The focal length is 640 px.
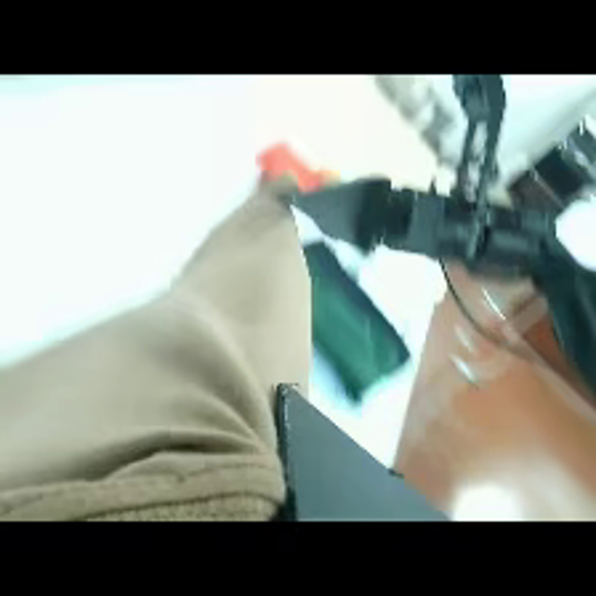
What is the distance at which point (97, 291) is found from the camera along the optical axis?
791 mm

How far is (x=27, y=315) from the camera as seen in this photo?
2.275ft
